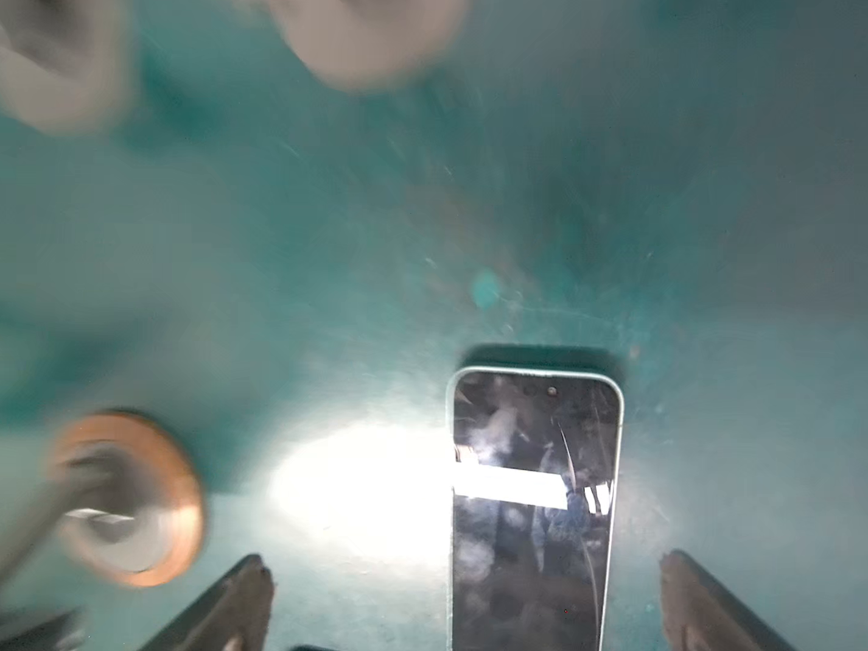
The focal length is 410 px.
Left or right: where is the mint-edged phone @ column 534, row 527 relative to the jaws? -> The answer is right.
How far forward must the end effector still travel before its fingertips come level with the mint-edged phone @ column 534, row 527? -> 6.9 centimeters from the fingertips.
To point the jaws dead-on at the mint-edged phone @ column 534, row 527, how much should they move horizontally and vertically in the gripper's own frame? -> Move 3.4 centimeters right and 6.6 centimeters down.
